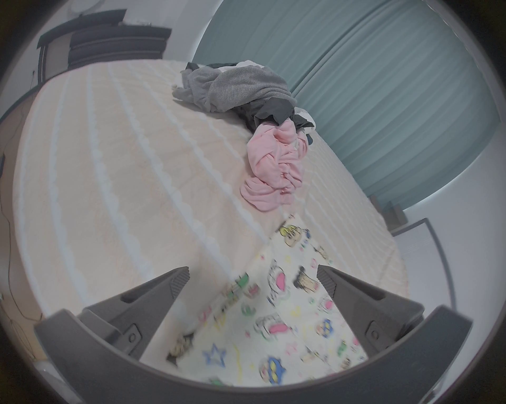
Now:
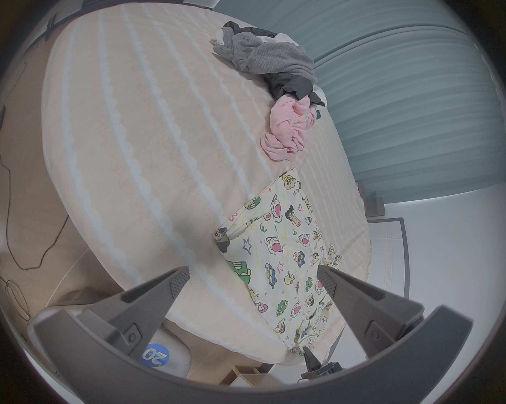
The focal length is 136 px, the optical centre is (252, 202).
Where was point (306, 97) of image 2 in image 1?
[288, 120]
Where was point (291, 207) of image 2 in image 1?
[301, 268]
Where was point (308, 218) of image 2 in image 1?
hidden
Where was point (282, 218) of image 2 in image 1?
[290, 290]
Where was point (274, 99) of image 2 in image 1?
[253, 133]
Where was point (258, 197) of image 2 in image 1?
[244, 274]
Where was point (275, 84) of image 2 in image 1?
[250, 117]
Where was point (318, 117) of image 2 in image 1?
[310, 142]
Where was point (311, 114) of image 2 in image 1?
[300, 139]
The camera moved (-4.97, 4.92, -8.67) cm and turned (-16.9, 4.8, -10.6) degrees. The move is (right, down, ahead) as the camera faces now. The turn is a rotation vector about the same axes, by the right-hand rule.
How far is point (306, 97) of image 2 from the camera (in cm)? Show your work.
Match in image 1: (288, 120)
Lens distortion: too large to triangulate
Depth by eye ≈ 31.9 cm
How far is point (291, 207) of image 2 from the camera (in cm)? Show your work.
Match in image 1: (301, 268)
Lens distortion: too large to triangulate
Depth by eye ≈ 34.1 cm
